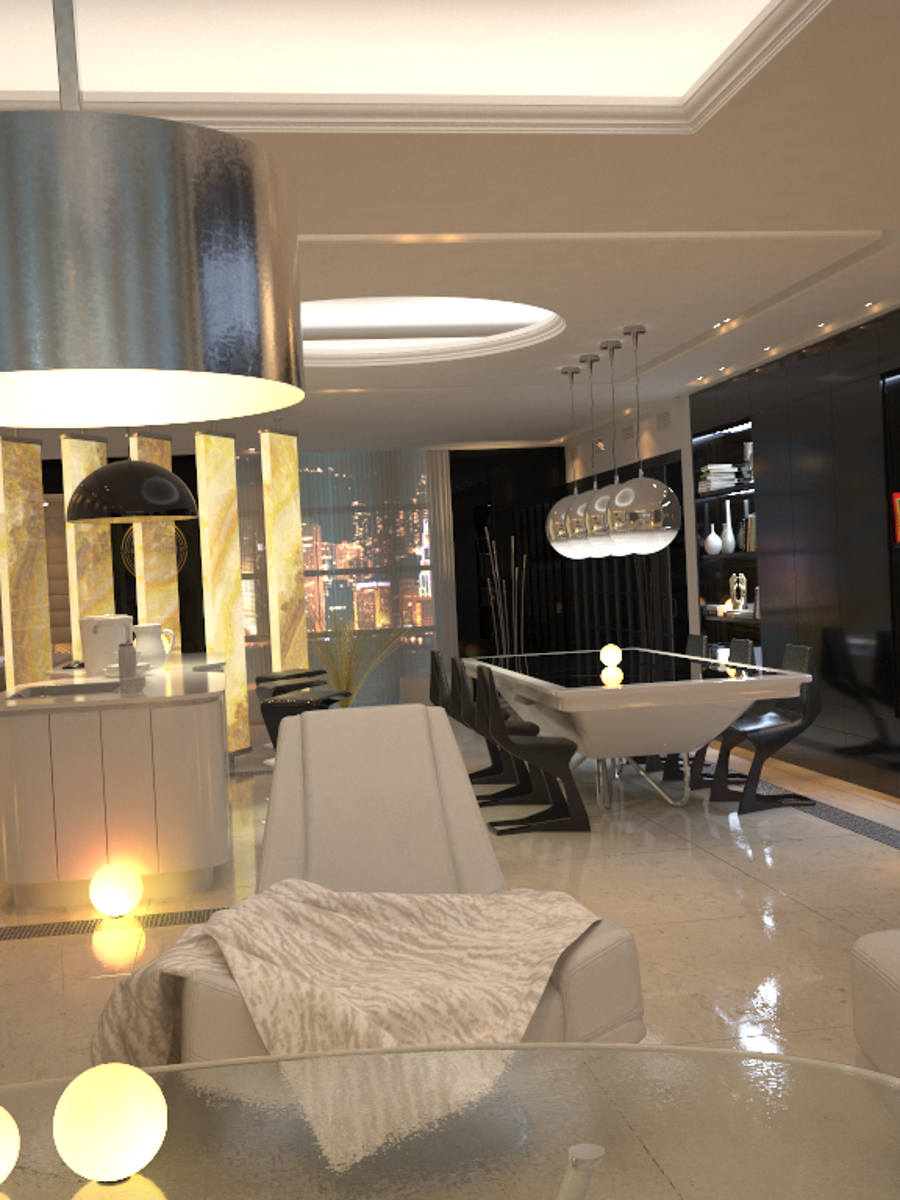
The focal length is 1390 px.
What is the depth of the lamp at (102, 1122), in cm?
179.9
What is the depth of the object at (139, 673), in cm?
732.6
